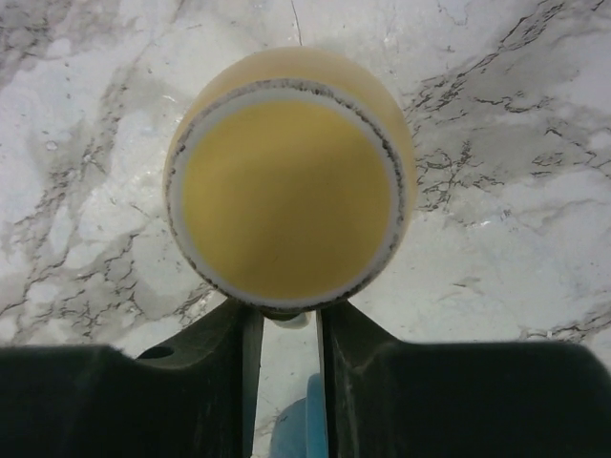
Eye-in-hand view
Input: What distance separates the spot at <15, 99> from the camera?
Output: around 18.0cm
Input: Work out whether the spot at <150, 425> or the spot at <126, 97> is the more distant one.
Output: the spot at <126, 97>
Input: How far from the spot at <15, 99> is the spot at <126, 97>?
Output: around 5.6cm
